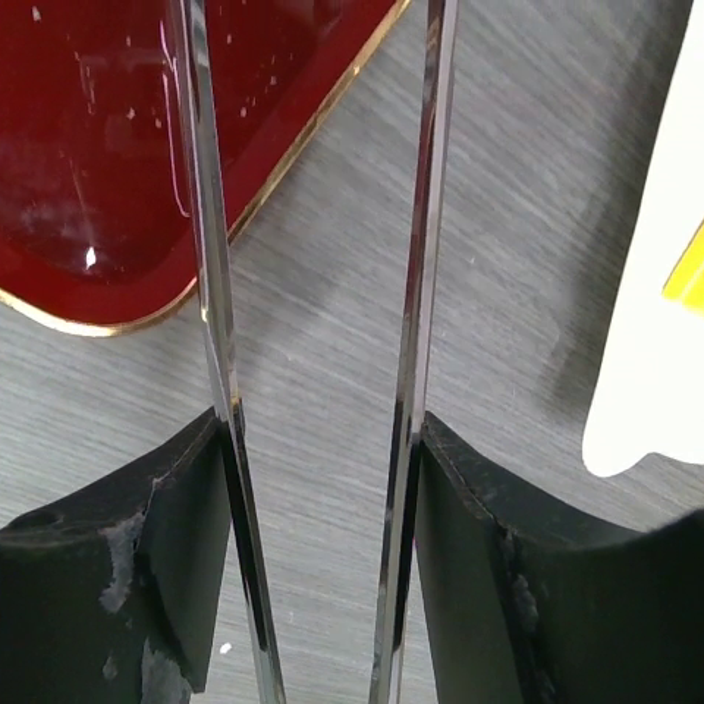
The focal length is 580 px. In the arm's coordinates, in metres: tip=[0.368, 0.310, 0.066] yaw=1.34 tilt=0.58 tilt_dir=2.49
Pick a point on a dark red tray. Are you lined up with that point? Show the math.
Dark red tray: pixel (15, 121)
Going straight down, the gripper lands at: (287, 358)
Error right in the image ≈ -0.070 m
Error up in the image ≈ 0.073 m
Image right, in the arm's axes = (cos(yaw), sin(yaw)) = (cos(1.34), sin(1.34)) = (0.229, 0.973)
Image up, in the arm's axes = (-sin(yaw), cos(yaw)) = (-0.973, 0.229)
Move = error right · image right + error up · image up = -0.070 · (0.229, 0.973) + 0.073 · (-0.973, 0.229) = (-0.087, -0.051) m
New position = tip + move = (0.368, 0.310) + (-0.087, -0.051) = (0.281, 0.259) m
Length of the move = √((-0.087)² + (-0.051)²) = 0.101 m
Lined up (within 0.02 m)? 0.101 ≥ 0.02, so no
